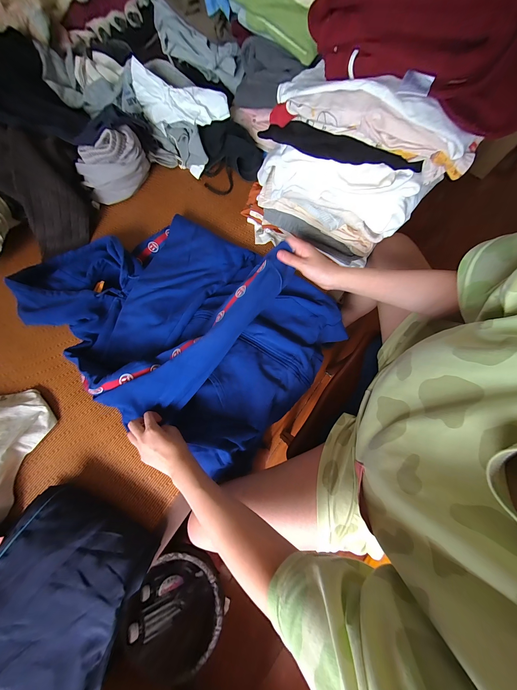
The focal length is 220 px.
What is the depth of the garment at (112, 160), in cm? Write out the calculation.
Edge pixels: (96, 140), (133, 195)
Real size ≈ 19.0 cm
Size in pixels = √((133 - 96)² + (195 - 140)²) = 66 px
Distance from the camera = focal length · real size / size in pixels = 220 · 19.0 / 66 = 63.3 cm
